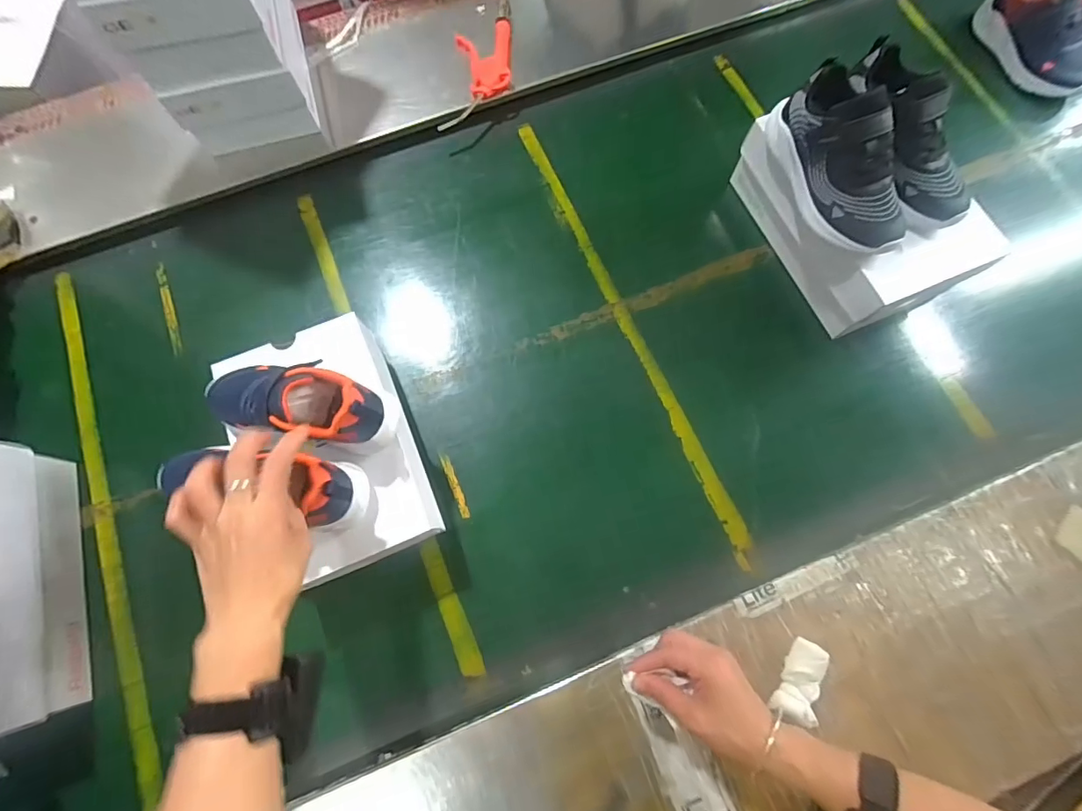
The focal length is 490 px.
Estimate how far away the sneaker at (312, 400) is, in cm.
48.6
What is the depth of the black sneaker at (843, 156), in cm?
55.8
